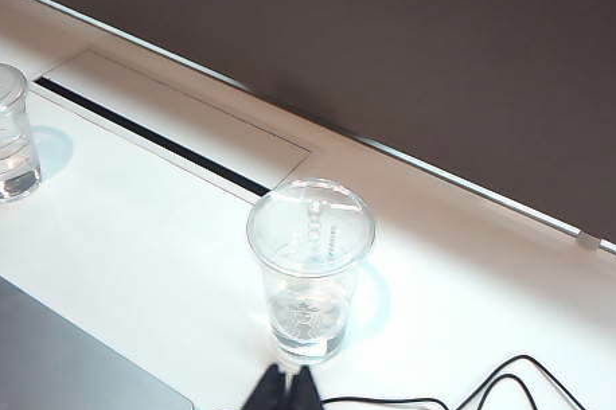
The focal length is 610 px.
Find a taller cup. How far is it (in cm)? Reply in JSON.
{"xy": [311, 269], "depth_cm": 42.8}
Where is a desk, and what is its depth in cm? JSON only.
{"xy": [155, 238], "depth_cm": 62.6}
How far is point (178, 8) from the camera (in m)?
0.772
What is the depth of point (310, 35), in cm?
67.7
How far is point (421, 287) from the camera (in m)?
0.599
